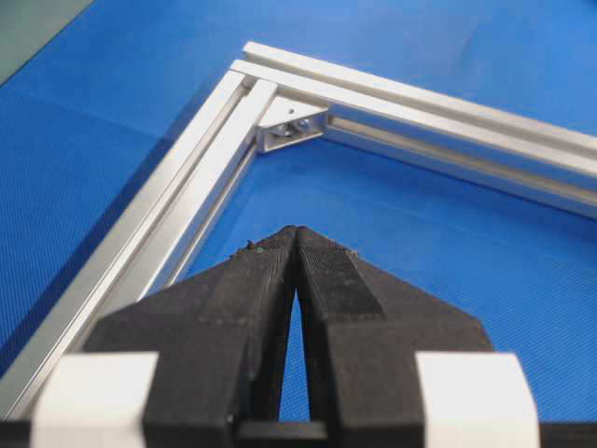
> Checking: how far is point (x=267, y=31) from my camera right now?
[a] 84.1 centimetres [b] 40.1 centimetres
b
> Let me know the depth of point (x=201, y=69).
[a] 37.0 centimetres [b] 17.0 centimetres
a
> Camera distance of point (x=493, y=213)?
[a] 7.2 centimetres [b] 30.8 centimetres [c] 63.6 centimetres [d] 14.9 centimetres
b
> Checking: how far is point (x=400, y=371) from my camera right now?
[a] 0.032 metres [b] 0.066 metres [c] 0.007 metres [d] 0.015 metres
b
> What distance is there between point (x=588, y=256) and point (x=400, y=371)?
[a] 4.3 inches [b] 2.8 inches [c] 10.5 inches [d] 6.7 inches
c
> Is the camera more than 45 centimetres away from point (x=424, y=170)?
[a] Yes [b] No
b
